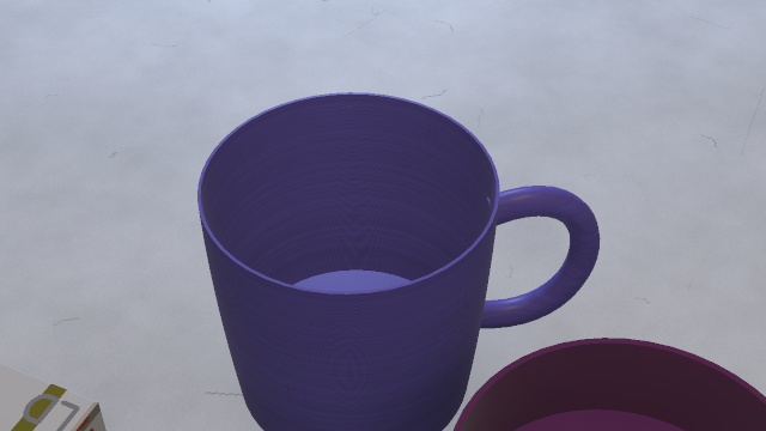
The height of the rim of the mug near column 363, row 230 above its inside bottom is 8.0 cm.
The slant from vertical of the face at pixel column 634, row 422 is 90 degrees.
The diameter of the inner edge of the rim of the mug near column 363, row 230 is 9.0 cm.
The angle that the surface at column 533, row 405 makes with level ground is 88 degrees.
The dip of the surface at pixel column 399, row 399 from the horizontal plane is 86 degrees.
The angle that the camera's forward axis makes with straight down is 47 degrees.
